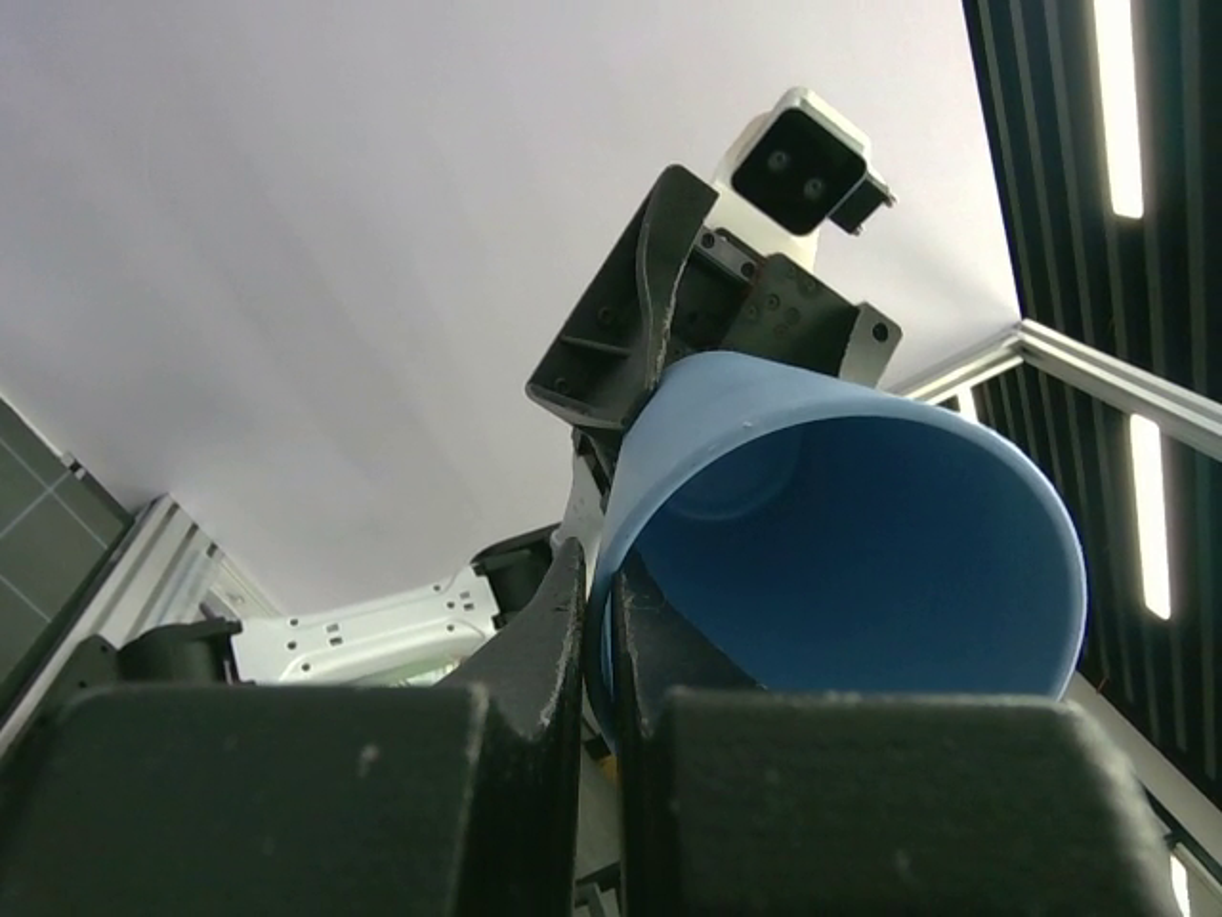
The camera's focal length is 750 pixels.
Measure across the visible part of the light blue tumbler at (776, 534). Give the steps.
Actual size ≈ 7.8 cm
Edge pixels: (602, 551), (1062, 507)
Size in the image = √((1062 - 602)² + (551 - 507)²) = 462 px
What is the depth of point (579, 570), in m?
0.126
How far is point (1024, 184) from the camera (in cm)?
254.8
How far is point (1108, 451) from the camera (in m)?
2.924
